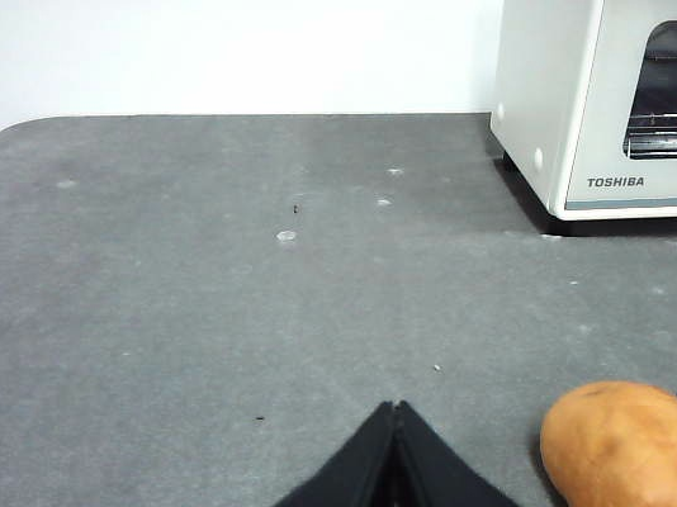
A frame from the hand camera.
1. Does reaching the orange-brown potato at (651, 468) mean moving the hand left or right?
For the orange-brown potato at (651, 468), it's right.
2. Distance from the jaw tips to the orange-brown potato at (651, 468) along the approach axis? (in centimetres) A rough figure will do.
I'd say 6 centimetres.
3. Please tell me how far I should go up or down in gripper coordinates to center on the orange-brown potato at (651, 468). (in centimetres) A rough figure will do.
Move 5 centimetres down.
